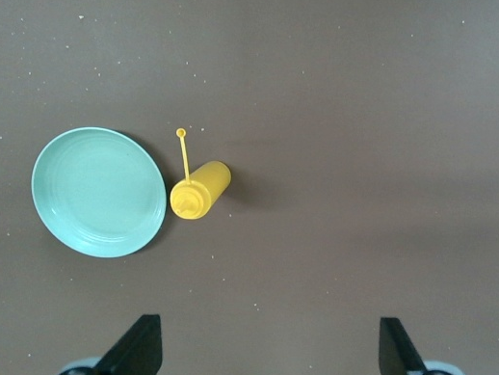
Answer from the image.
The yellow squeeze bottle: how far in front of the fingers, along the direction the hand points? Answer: 0.261 m
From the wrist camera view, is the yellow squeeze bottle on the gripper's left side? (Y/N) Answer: Y
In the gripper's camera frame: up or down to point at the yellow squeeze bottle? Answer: Up
